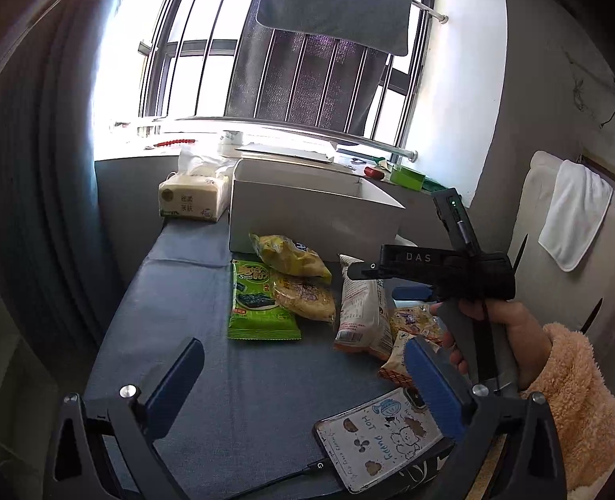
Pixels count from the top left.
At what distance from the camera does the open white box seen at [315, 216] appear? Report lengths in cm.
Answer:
36.5cm.
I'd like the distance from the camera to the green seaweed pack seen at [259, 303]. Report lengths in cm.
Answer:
26.4cm.
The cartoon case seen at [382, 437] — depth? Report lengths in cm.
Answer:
15.3cm.
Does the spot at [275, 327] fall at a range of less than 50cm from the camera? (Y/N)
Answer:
Y.
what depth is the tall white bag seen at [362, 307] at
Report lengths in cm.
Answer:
25.4cm.
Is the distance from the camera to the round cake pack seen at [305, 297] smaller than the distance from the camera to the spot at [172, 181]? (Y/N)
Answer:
Y.
